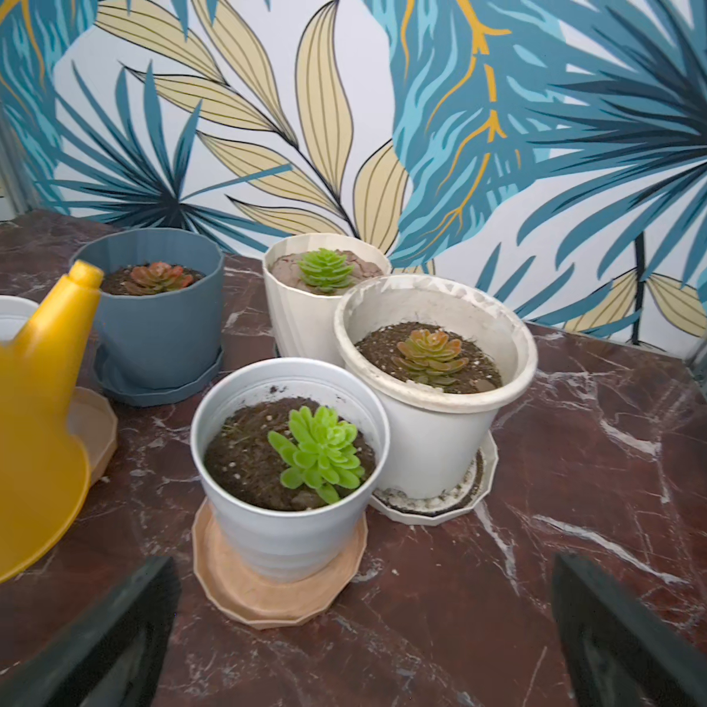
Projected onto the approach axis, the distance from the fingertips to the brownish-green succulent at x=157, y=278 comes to 31.8 centimeters.
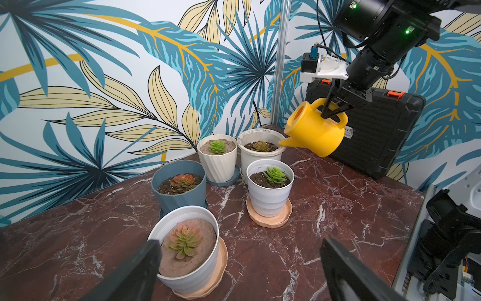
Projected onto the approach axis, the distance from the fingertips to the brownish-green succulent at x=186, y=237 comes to 14.7 centimeters.
